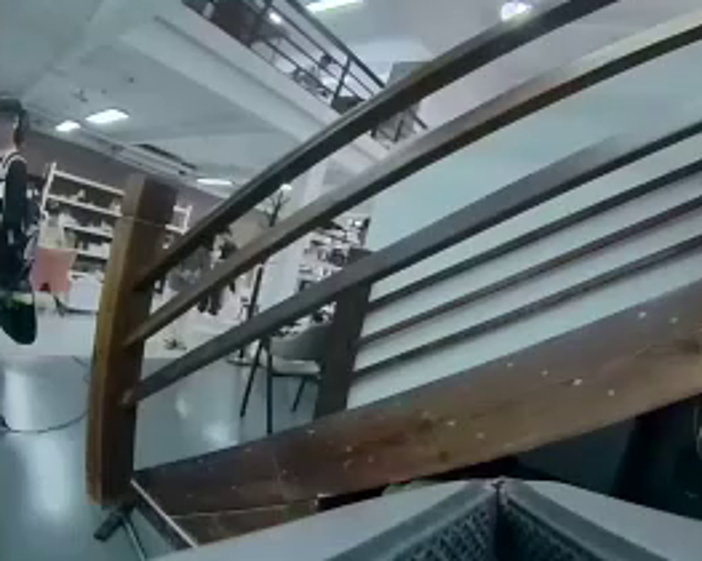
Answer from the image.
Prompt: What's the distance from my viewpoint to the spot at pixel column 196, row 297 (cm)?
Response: About 129.7 centimetres

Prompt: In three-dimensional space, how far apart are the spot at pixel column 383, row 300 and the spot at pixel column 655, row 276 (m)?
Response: About 1.727 metres

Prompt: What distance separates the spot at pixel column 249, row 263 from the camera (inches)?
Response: About 45.4 inches

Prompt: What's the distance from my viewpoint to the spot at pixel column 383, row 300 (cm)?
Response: About 275.7 centimetres

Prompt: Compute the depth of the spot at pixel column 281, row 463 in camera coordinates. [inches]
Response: About 44.6 inches

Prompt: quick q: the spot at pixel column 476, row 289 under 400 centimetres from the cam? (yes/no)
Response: Yes

